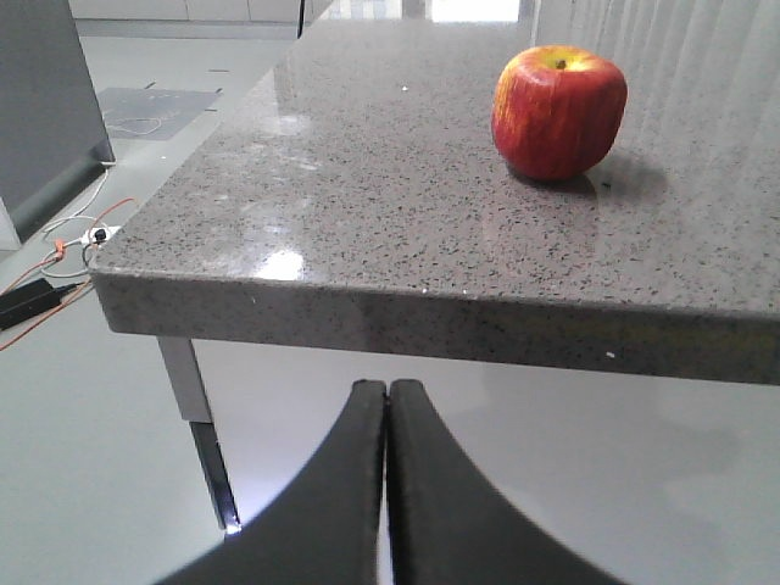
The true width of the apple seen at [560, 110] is 69 millimetres.
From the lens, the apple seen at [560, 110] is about 307 millimetres away.
